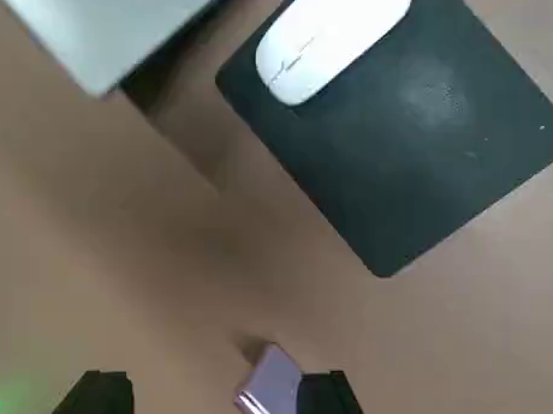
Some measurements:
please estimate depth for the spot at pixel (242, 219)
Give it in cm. 38 cm.
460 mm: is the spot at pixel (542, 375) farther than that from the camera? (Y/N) N.
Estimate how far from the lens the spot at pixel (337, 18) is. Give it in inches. 13 in.
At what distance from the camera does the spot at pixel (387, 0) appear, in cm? 31 cm.
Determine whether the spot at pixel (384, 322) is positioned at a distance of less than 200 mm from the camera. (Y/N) N.
